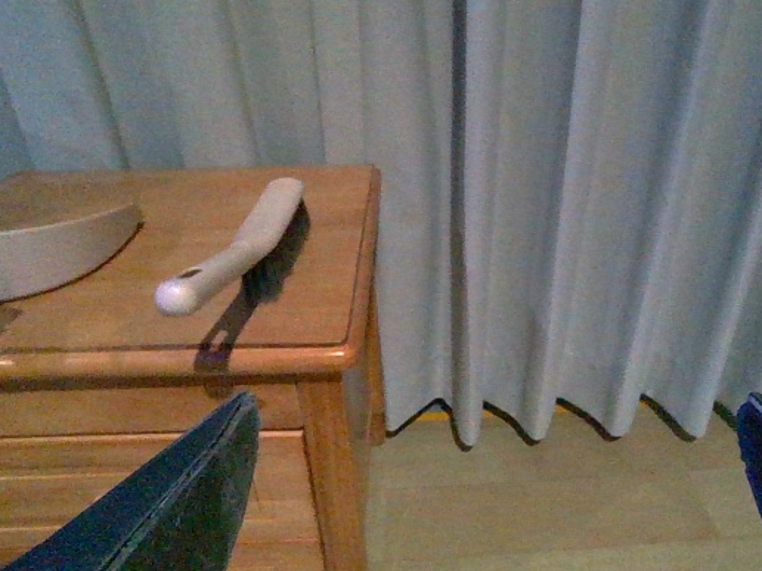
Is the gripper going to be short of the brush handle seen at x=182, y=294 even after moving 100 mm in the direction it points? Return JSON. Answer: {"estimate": true}
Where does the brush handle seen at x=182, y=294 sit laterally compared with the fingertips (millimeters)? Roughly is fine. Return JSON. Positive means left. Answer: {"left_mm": 165}
